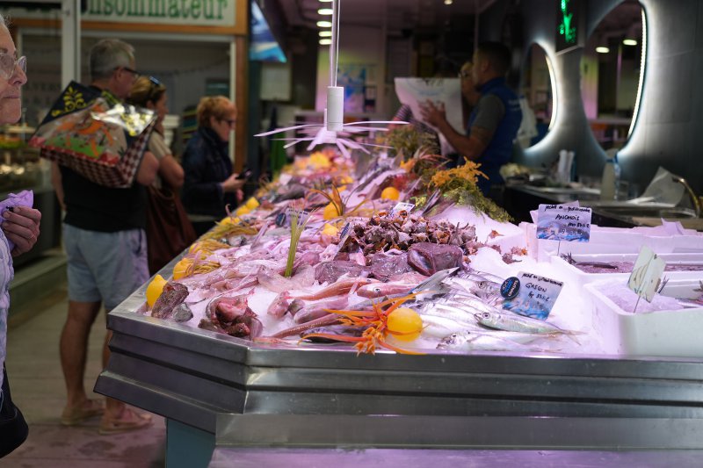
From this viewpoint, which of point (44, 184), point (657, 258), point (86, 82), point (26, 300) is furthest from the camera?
point (86, 82)

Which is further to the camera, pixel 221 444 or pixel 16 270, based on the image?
pixel 16 270

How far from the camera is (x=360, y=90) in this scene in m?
10.4

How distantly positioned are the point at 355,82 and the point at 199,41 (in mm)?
2182

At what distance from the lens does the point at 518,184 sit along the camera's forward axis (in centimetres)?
599

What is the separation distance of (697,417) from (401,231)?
1.02 meters

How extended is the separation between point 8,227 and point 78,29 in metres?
6.59

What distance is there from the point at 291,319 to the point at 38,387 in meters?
3.16

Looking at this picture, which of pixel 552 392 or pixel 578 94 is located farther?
pixel 578 94

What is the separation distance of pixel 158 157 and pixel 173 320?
240cm

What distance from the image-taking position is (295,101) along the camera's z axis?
1116cm

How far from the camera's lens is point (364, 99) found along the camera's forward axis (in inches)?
409

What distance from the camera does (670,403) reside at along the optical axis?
5.43 feet

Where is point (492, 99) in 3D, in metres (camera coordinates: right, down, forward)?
(0.82, -0.78, 4.39)

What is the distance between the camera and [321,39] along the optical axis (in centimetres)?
1109

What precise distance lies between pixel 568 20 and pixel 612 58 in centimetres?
99

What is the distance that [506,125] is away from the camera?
4.45m

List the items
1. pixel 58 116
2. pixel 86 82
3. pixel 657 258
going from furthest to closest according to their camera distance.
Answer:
pixel 86 82, pixel 58 116, pixel 657 258

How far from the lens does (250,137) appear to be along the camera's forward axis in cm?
1014

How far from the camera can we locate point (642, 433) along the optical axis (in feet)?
5.41

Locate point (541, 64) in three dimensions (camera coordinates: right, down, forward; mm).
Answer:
(1874, -1671, 7484)

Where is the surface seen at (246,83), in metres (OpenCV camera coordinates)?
(-1.31, -1.87, 9.45)

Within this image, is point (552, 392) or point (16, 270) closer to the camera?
point (552, 392)
